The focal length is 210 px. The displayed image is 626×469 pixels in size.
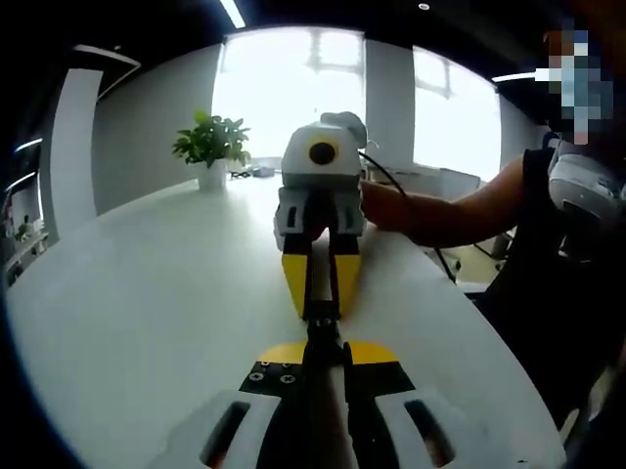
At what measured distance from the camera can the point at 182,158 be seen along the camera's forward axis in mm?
1844

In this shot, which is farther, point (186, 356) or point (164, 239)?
point (164, 239)

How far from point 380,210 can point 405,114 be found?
92.30 inches

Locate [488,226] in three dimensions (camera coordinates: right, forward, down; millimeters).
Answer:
(293, 279, -36)

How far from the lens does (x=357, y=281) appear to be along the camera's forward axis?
200 mm

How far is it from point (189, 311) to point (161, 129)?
2.759 meters

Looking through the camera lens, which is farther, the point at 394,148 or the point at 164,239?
the point at 394,148

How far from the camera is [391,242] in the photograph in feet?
0.957

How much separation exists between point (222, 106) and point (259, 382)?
2.632 metres

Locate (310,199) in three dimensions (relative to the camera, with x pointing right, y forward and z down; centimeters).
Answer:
(-1.2, 19.9, -4.6)

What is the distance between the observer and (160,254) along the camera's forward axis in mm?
232

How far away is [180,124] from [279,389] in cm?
271.6

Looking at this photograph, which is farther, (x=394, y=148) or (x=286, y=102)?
(x=394, y=148)

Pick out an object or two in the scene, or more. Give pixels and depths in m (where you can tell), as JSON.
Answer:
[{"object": "black plastic buckle", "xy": [323, 326], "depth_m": 0.129}, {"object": "white bench", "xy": [147, 323]}]

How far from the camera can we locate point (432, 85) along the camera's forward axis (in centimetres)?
172.2

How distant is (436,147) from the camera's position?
2071 mm

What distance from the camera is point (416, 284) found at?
19.4cm

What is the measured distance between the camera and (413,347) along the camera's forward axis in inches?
4.86
